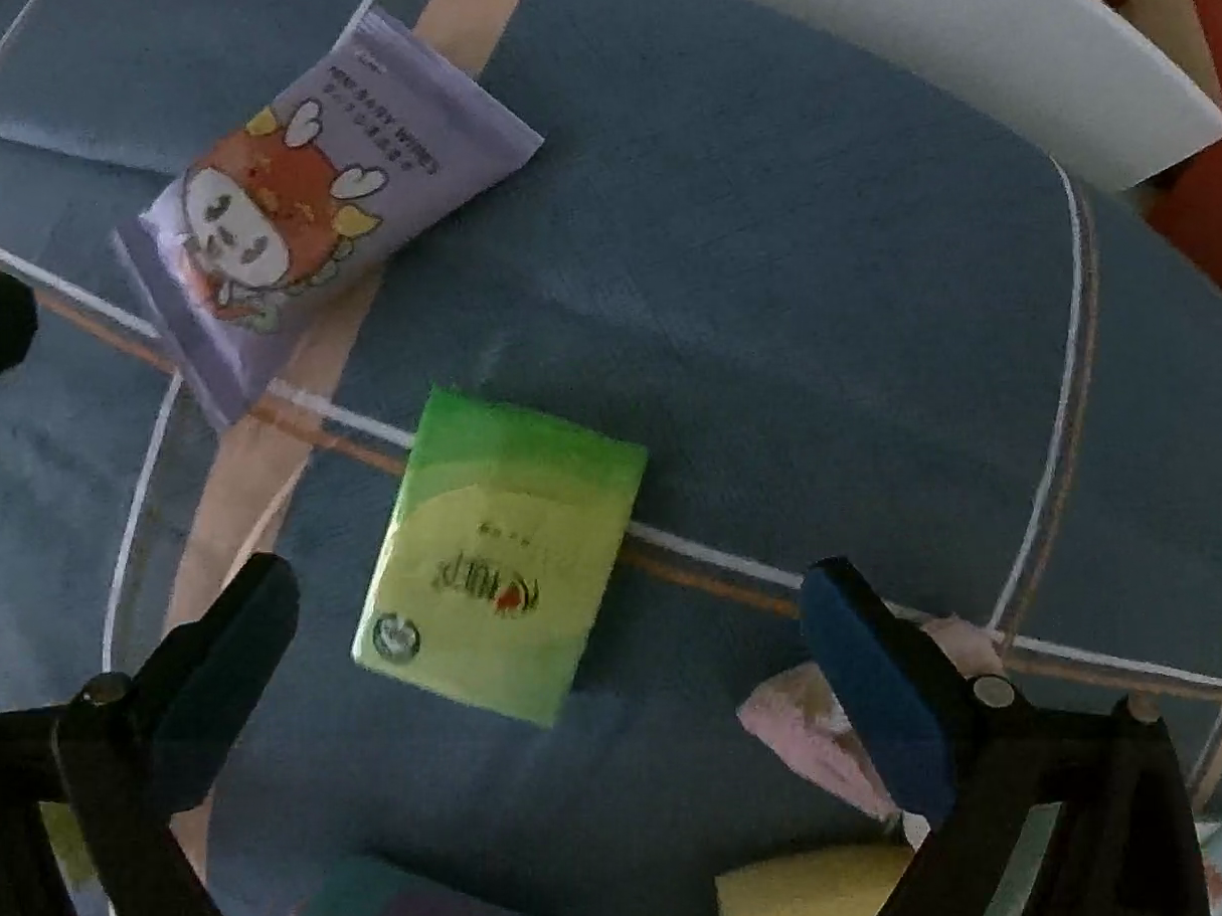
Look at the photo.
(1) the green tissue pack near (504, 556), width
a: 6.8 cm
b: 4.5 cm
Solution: b: 4.5 cm
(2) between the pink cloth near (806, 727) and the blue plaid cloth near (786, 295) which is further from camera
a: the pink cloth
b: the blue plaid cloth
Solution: b: the blue plaid cloth
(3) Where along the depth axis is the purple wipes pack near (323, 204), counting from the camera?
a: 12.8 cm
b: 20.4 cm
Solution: a: 12.8 cm
